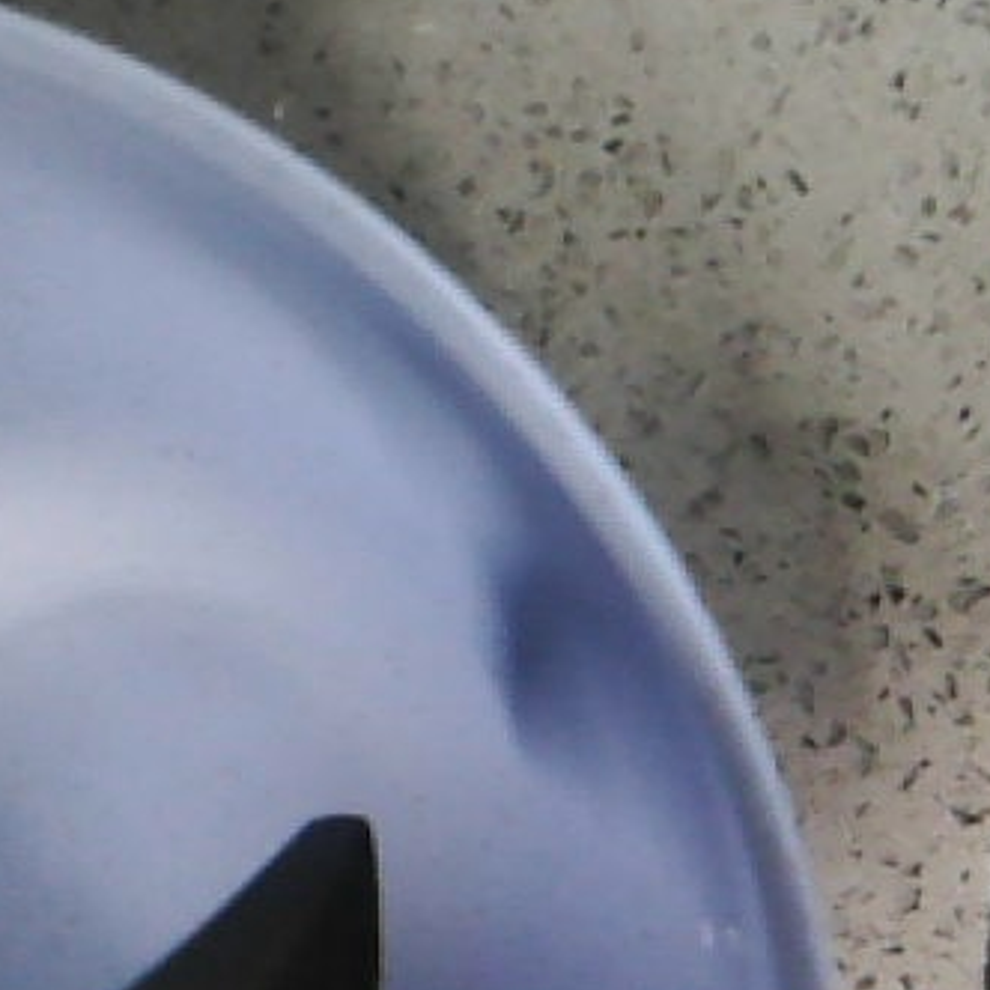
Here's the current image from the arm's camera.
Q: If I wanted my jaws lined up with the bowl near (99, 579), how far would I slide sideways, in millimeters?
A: 65 mm left
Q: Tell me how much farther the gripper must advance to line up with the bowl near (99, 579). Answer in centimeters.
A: 4.8 cm
